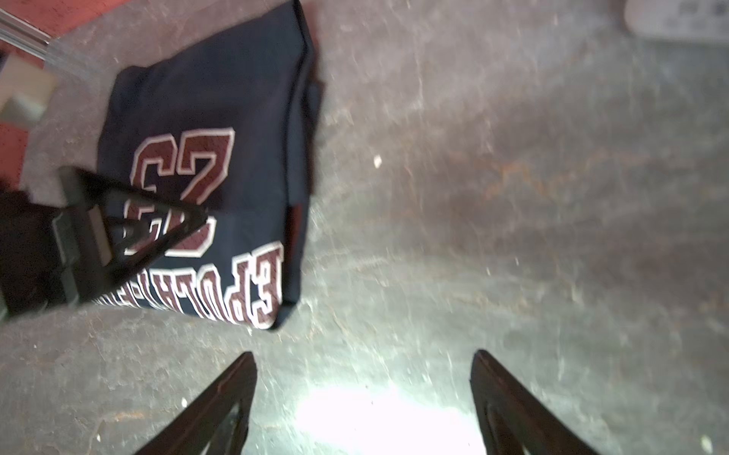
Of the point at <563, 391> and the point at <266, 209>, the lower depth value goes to the point at <563, 391>.
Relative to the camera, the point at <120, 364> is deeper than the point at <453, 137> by 0.102 m.
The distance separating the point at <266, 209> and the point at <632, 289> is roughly 0.248 m.
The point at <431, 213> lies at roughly 0.189 m from the camera.
